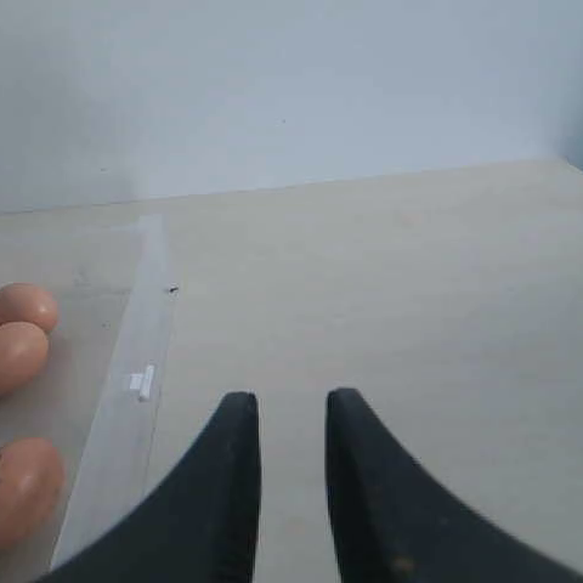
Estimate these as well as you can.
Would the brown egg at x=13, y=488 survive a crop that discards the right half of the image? yes
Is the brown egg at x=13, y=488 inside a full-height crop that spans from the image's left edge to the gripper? yes
